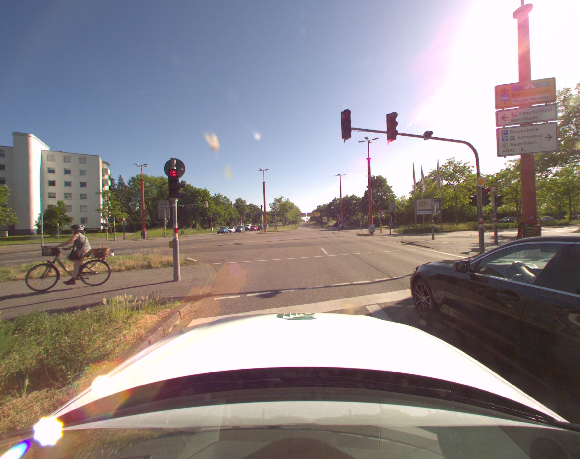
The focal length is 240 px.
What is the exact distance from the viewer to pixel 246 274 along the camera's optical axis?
7789 mm

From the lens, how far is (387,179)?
64.4 m

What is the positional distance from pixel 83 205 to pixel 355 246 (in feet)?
219

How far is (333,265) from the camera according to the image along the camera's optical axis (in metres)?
8.95

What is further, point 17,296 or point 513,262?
point 17,296

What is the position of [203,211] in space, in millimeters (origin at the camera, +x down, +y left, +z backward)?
(-4799, 23830, -65773)

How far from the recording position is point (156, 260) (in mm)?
9816

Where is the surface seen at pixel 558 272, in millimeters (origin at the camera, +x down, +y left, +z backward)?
(339, -2142, -1874)

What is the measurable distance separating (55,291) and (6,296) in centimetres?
88

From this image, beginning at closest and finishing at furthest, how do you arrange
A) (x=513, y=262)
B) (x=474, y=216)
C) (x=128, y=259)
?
(x=513, y=262) < (x=128, y=259) < (x=474, y=216)

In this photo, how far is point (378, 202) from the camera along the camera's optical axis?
221 ft

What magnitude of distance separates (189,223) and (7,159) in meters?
37.1

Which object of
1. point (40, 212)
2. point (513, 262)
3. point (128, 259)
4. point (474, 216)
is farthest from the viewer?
point (474, 216)

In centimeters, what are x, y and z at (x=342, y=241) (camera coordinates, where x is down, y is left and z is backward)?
(97, -455, -2043)

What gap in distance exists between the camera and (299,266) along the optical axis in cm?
890

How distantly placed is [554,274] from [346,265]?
7.06m

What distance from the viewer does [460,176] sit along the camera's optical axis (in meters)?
35.2

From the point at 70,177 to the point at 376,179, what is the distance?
7495 cm

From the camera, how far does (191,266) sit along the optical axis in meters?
9.38

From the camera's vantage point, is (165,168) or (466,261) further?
(165,168)

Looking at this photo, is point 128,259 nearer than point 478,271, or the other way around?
point 478,271

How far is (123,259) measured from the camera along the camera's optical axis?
1011 centimetres

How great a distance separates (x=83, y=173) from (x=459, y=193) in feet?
256
